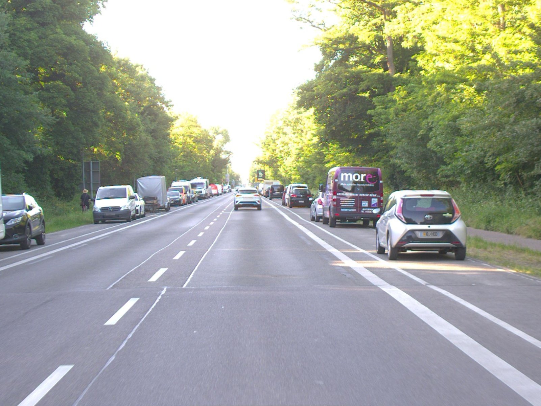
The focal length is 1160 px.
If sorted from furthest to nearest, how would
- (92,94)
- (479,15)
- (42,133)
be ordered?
(92,94), (42,133), (479,15)

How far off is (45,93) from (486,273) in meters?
55.4

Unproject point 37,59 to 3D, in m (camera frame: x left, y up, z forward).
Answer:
(14.38, 8.76, 71.20)

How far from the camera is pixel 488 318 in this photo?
13.4 m

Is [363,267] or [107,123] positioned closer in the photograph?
[363,267]

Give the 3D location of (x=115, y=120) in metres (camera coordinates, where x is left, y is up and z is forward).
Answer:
(10.41, 5.53, 77.77)

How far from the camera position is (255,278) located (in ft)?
63.4

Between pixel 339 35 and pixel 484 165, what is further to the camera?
pixel 339 35

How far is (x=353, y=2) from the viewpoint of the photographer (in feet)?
256

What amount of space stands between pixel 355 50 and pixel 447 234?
5728cm

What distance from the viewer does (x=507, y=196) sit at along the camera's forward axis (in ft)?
145

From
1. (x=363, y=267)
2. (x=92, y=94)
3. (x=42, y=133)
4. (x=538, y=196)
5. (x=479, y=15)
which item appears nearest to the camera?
(x=363, y=267)

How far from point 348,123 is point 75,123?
60.5 feet

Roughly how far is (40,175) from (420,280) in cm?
6082

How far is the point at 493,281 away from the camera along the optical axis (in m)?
18.9

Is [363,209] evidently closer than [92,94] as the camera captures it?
Yes

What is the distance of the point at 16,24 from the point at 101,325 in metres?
54.0

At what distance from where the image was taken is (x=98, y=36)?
77074 mm

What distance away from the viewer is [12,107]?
63.0m

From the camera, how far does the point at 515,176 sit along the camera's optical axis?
4233cm

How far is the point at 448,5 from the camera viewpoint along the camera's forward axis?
178 feet

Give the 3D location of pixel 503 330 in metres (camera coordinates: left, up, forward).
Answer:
(-2.48, -1.34, 12.35)

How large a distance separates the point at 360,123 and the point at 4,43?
83.1ft
